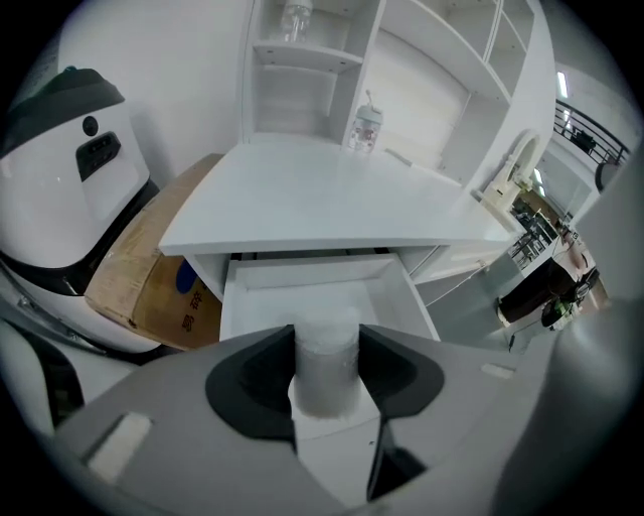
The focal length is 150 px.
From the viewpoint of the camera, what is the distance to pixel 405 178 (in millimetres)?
337

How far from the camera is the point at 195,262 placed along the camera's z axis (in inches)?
5.91

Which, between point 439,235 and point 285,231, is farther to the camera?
point 439,235

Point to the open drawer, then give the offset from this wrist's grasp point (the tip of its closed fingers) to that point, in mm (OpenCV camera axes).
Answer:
(397,286), offset (155, 16, 204)

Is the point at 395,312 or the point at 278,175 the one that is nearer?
the point at 278,175

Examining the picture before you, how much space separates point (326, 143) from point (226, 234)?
0.422m

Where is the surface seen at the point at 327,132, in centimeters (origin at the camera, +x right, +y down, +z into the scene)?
(1.2, -45.8, 47.5)

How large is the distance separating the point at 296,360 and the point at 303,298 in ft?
0.756

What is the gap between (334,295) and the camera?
327 millimetres

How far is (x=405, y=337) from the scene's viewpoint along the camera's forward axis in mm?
65

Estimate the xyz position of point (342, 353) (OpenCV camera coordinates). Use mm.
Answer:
(10, 53, 73)

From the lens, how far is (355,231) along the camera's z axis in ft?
0.515

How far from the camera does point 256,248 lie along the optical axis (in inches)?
5.30

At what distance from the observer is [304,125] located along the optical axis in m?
0.471

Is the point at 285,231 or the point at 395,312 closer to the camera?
the point at 285,231

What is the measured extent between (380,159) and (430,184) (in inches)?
6.72

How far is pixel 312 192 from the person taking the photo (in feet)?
0.626

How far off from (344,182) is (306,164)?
0.282ft
